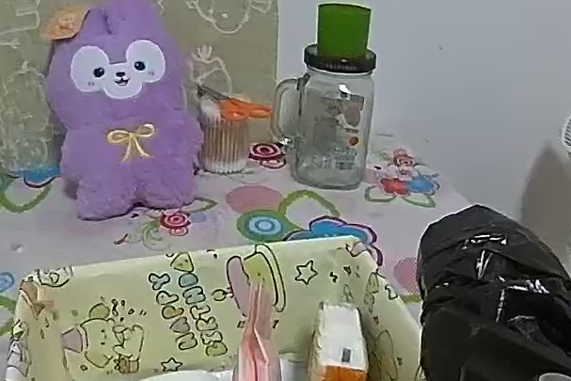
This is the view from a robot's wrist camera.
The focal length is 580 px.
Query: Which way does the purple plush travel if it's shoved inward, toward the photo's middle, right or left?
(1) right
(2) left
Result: (1)
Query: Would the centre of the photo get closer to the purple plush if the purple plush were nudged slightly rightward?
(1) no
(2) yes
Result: (2)
